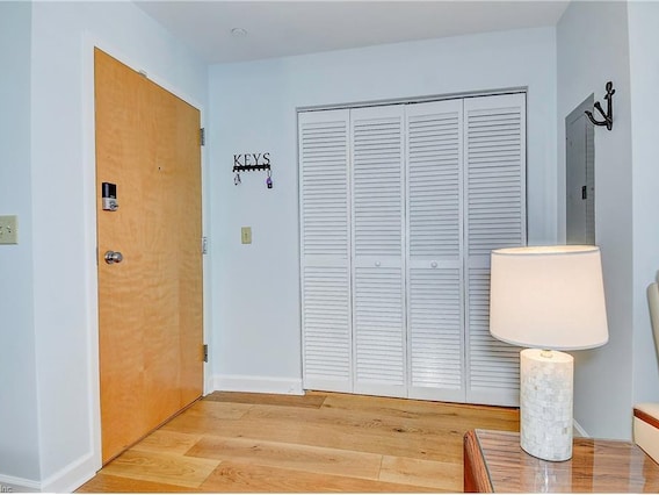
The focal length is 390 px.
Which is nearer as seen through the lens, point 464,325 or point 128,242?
point 128,242

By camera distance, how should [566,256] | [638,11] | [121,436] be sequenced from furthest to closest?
[121,436]
[638,11]
[566,256]

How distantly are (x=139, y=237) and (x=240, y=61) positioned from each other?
1384 mm

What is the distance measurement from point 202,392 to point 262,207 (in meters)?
1.29

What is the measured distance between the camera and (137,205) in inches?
80.0

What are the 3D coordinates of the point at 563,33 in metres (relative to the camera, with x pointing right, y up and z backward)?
(1.27, 1.16, -2.06)

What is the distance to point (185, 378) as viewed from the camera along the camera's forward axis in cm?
242

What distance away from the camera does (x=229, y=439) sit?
2.04 metres

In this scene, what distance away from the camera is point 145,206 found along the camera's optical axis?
6.86ft

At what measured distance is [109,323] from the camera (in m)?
1.85

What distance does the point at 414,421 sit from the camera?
219 cm

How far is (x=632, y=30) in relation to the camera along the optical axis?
1386 mm

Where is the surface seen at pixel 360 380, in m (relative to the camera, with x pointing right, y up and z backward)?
(0.20, -0.87, -2.54)

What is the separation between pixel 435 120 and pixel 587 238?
1.10 m

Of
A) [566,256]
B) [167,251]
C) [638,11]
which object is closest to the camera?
[566,256]

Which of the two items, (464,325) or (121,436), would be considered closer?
(121,436)

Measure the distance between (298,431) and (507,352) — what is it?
4.27ft

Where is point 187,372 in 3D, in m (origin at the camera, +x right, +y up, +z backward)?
(-0.88, -0.78, -2.44)

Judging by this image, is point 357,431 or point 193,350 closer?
point 357,431

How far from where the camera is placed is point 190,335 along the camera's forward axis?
248 centimetres

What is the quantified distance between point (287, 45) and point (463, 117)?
3.86 ft

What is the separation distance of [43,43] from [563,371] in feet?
7.04

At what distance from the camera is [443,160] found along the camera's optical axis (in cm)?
236
